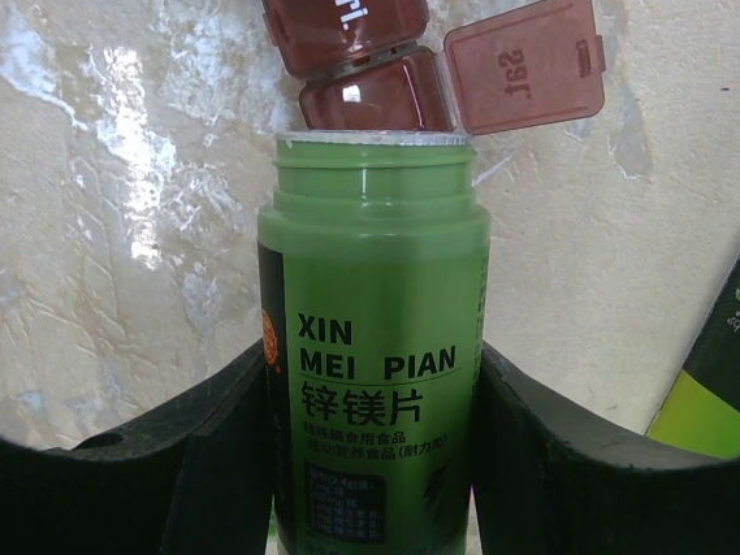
the surface at (272, 423) distance from the surface at (568, 320):
0.130 m
the surface at (450, 117) distance from the surface at (76, 31):
0.106 m
the surface at (684, 420) distance from the surface at (128, 52):
0.237 m
farther target (the surface at (128, 52), the surface at (18, 337)):
the surface at (18, 337)
sensor-to-surface at (272, 423) distance:
0.111 m
estimated depth of the surface at (450, 117):
0.142 m
depth of the surface at (76, 31):
0.142 m
